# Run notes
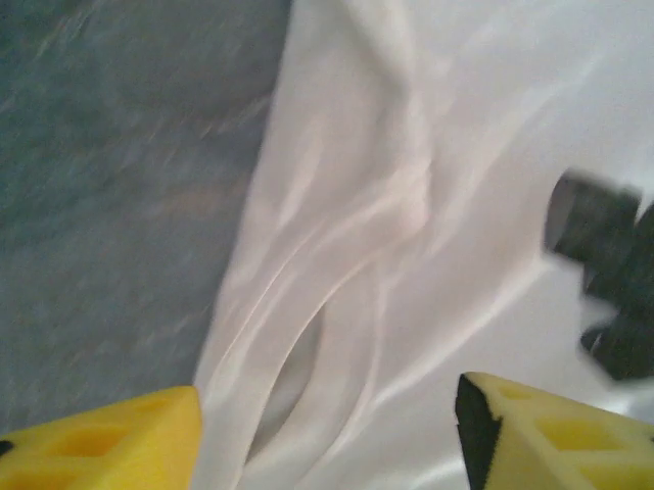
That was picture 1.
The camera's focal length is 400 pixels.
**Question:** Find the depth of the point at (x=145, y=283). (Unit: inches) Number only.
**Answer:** 6.6

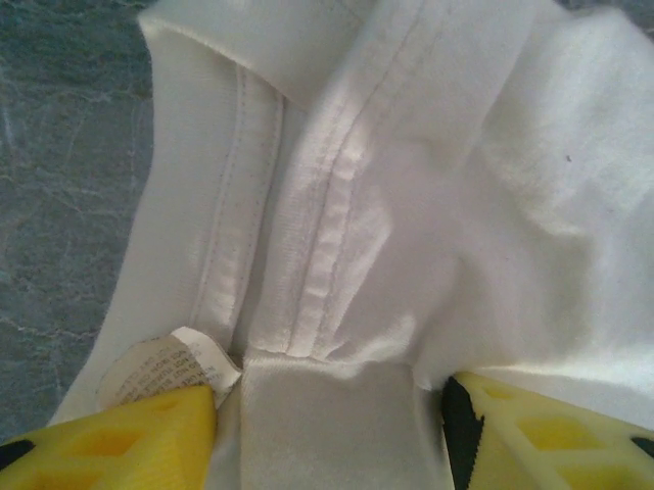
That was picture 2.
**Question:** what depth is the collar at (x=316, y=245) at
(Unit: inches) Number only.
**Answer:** 3.4

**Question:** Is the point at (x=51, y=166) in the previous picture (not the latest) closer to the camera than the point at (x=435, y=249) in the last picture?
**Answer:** No.

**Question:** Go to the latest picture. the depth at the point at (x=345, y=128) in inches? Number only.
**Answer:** 3.3

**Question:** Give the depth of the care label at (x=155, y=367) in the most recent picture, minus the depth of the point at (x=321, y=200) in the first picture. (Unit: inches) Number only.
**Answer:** -3.2

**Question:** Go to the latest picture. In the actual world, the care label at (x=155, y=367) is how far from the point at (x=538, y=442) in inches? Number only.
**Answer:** 3.0

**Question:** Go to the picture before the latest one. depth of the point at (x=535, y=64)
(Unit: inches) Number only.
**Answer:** 6.7

